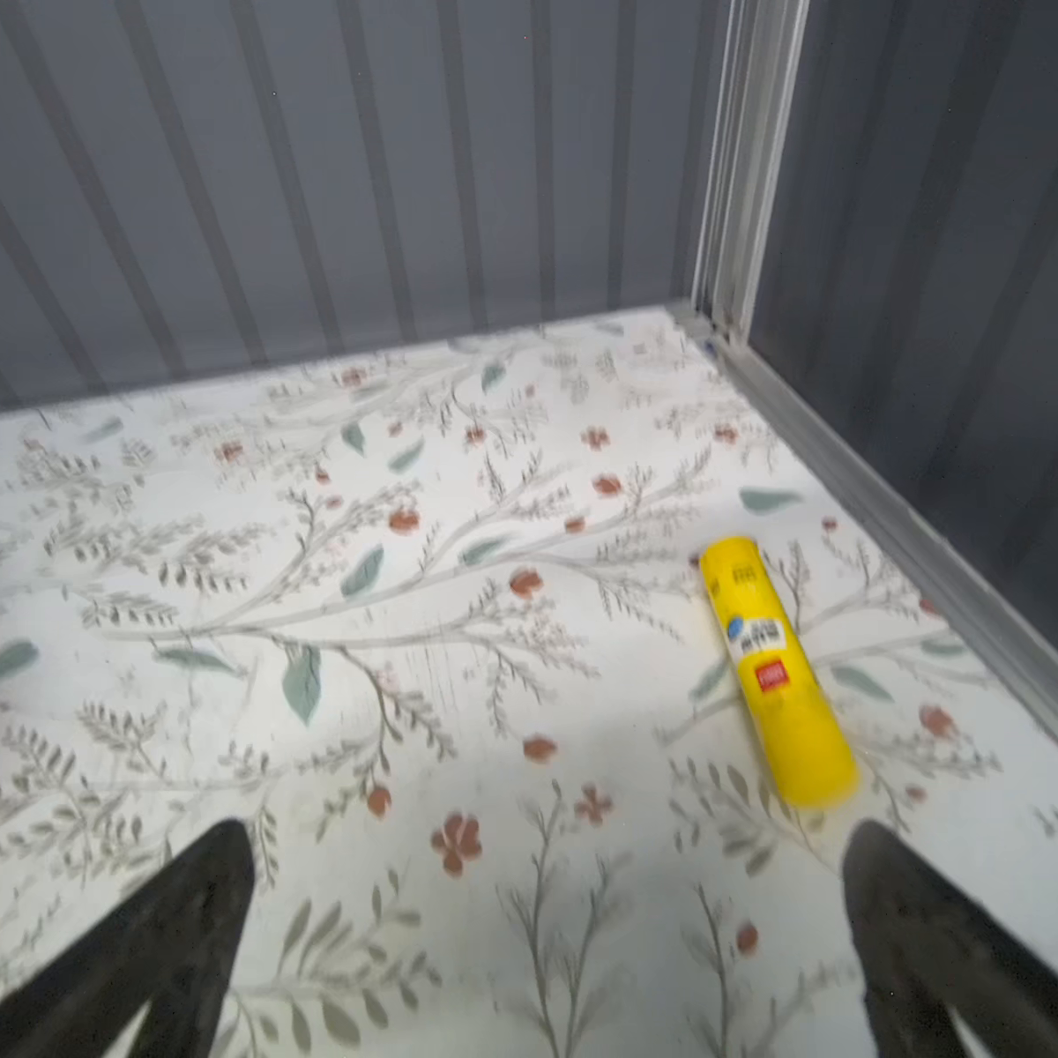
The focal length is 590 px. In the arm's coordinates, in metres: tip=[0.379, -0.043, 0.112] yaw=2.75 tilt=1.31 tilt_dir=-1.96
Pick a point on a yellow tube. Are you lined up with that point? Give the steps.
Yellow tube: pixel (813, 765)
Going straight down, the gripper lands at: (550, 1012)
Gap right in the image ≈ 0.083 m
Gap up in the image ≈ 0.051 m
Image right, in the arm's axes = (cos(yaw), sin(yaw)) = (cos(2.75), sin(2.75)) = (-0.924, 0.382)
Image up, in the arm's axes = (-sin(yaw), cos(yaw)) = (-0.382, -0.924)
Move = gap right · image right + gap up · image up = 0.083 · (-0.924, 0.382) + 0.051 · (-0.382, -0.924) = (-0.096, -0.015) m
New position = tip + move = (0.379, -0.043) + (-0.096, -0.015) = (0.283, -0.058) m
Distance to move = √((-0.096)² + (-0.015)²) = 0.097 m
Lined up (within 0.02 m)? 0.097 ≥ 0.02, so no
